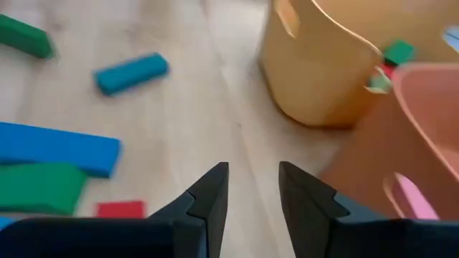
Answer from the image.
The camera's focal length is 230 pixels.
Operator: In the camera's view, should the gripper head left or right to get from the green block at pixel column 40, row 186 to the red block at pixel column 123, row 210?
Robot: Right.
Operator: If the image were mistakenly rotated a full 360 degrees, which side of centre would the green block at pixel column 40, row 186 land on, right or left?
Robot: Left.
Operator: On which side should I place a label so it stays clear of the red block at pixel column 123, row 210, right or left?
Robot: Right.
